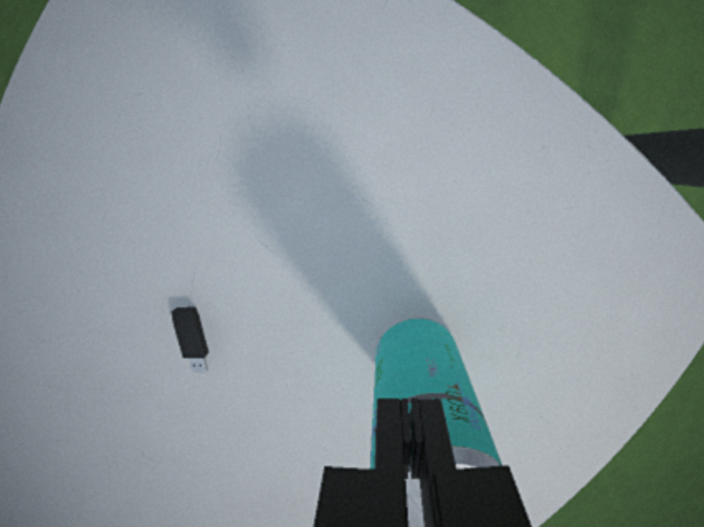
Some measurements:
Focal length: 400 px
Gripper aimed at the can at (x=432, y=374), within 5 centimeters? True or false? True.
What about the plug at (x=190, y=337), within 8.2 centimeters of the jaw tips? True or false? False.
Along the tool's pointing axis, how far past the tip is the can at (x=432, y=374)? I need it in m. Close to 0.062 meters.
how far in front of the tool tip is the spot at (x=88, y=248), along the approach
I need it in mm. Roughly 140 millimeters.
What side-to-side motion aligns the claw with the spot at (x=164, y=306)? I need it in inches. About 6.4 inches left.
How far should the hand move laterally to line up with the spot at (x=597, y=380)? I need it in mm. Close to 154 millimeters right.
